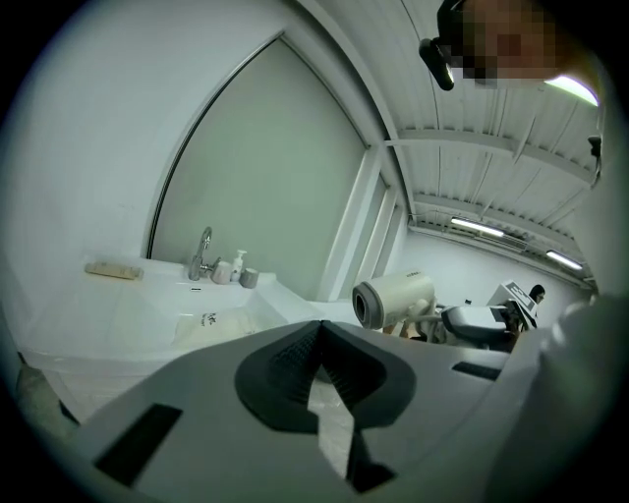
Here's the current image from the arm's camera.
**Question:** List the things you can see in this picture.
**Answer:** There is a white sink with a faucet, a pump bottle, small containers by the faucet, a large greenish-grey panel, a cream cylindrical object, ceiling lights and a dark-jawed gripper.

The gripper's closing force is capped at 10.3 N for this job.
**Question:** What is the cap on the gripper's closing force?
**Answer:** The closing force is capped at 10.3 N.

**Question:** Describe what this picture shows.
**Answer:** A wide fisheye view over a gripper shows a white sink with a faucet against a wall, a cream cylindrical device to the right, and a white ceiling with bright lights.

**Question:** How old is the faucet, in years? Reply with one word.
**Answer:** Unknown

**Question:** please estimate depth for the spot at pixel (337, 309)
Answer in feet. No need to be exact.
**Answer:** The camera is 5 feet from the spot at pixel (337, 309).

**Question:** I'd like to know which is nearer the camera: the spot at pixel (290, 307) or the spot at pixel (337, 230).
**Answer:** Should be the spot at pixel (290, 307).

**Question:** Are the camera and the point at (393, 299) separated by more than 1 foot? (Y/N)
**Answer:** N

